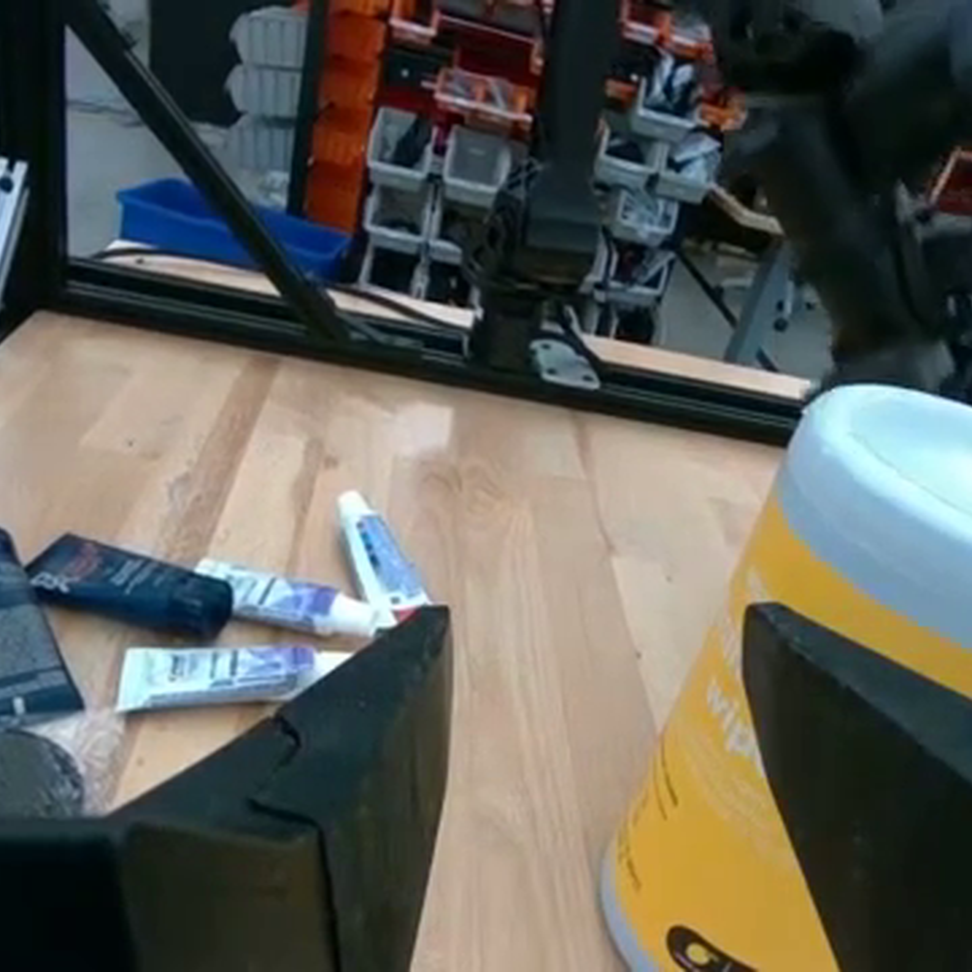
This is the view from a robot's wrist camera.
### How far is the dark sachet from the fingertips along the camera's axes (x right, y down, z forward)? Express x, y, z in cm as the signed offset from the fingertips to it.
(-19.0, 2.1, 30.1)

